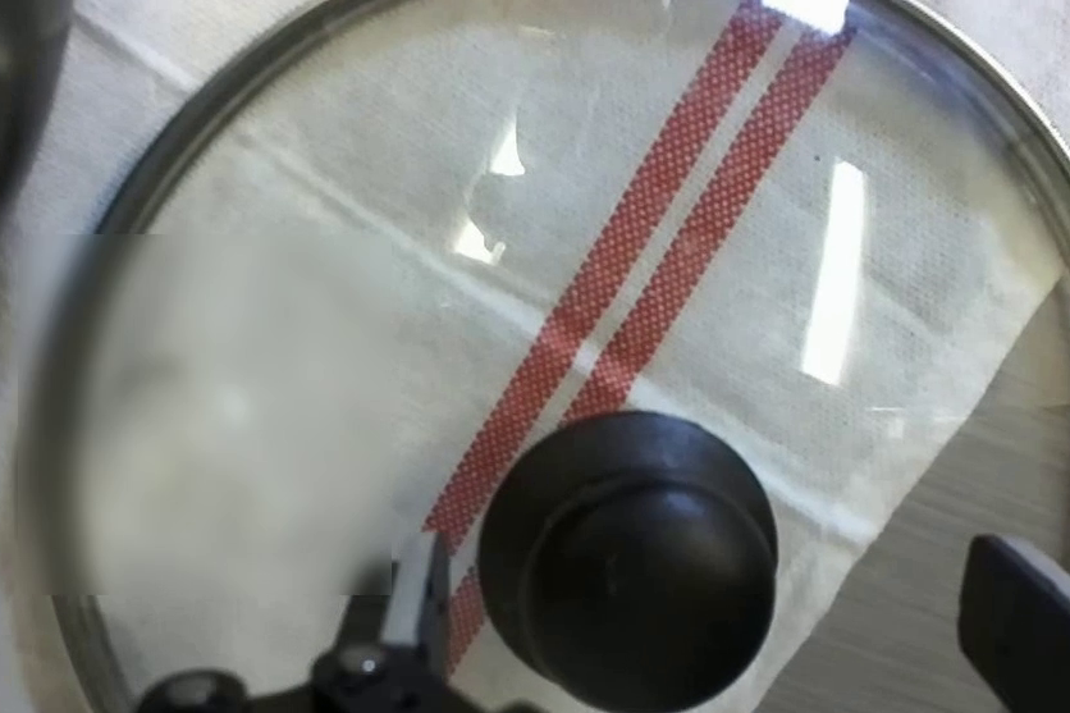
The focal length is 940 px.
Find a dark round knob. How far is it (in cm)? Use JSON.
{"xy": [629, 548], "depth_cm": 16.4}
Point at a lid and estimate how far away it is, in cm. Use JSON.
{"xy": [498, 219], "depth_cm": 20.3}
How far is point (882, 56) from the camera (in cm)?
19.9
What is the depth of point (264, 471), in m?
0.213
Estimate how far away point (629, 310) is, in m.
0.209
